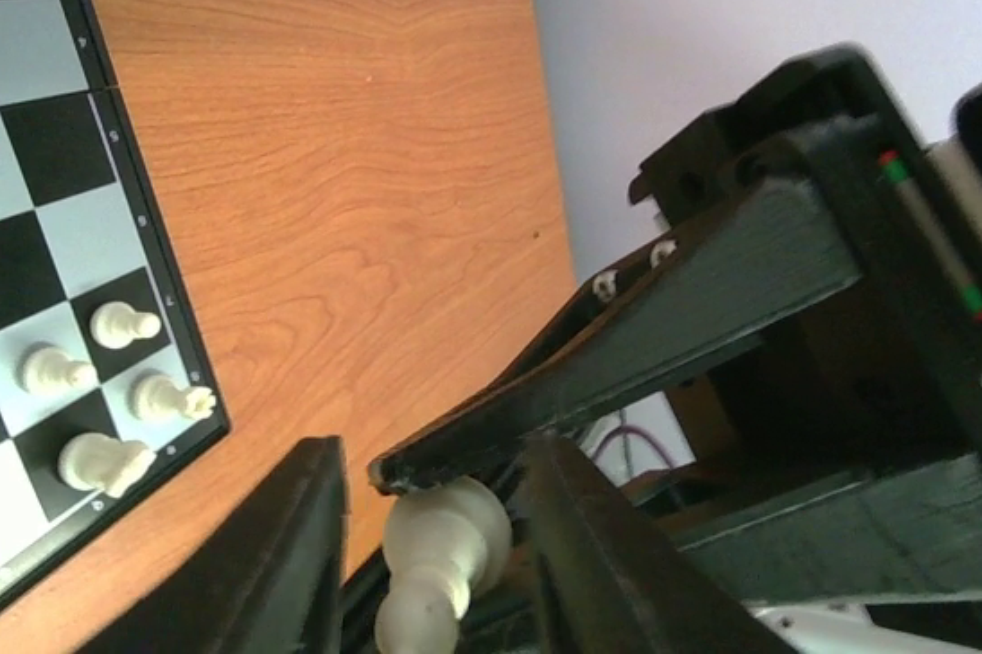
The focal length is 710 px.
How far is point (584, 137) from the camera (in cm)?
70.6
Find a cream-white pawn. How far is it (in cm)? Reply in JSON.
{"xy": [106, 464], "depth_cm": 21.7}
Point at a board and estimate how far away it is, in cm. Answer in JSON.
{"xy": [15, 221], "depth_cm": 21.6}
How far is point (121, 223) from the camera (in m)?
0.248
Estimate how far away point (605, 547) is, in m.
0.064
